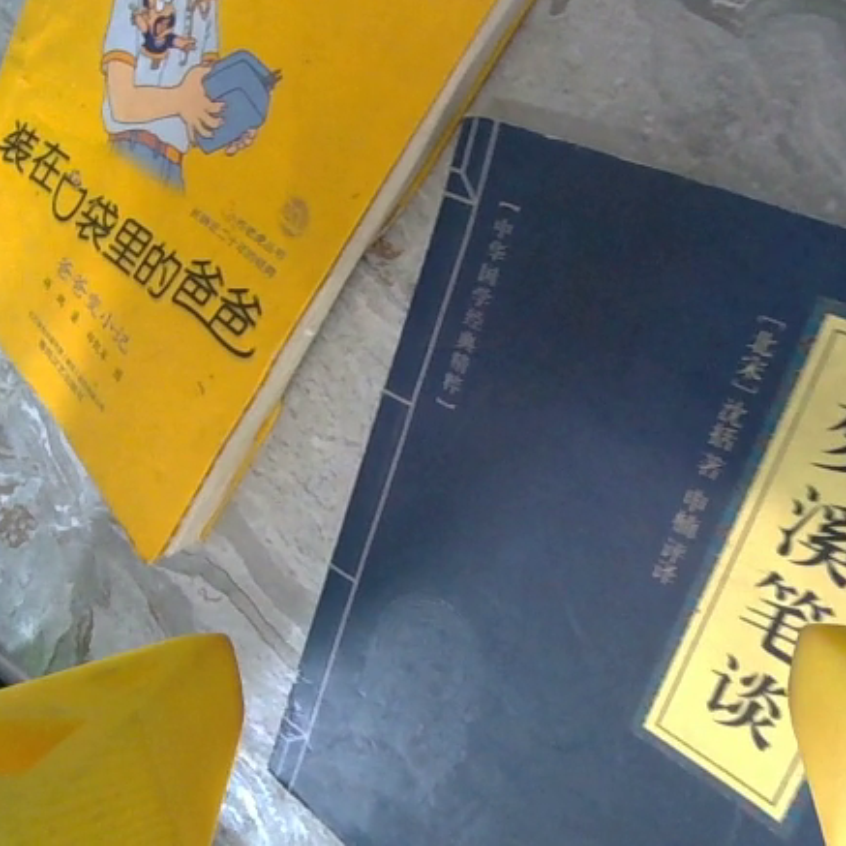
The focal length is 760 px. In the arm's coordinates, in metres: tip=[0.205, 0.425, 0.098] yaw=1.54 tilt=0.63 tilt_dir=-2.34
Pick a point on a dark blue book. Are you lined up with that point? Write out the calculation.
Dark blue book: pixel (661, 500)
Spot straight below the gripper: (677, 541)
Offset right in the picture ≈ -0.003 m
Offset up in the picture ≈ 0.008 m
Picture right, in the arm's axes = (cos(yaw), sin(yaw)) = (cos(1.54), sin(1.54)) = (0.031, 1.000)
Picture up, in the arm's axes = (-sin(yaw), cos(yaw)) = (-1.000, 0.031)
Move = offset right × picture right + offset up × picture up = -0.003 × (0.031, 1.000) + 0.008 × (-1.000, 0.031) = (-0.008, -0.003) m
Target = tip + move = (0.205, 0.425) + (-0.008, -0.003) = (0.197, 0.422) m
Distance to move = √((-0.008)² + (-0.003)²) = 0.009 m
Lined up (within 0.02 m)? 0.009 < 0.02, so yes
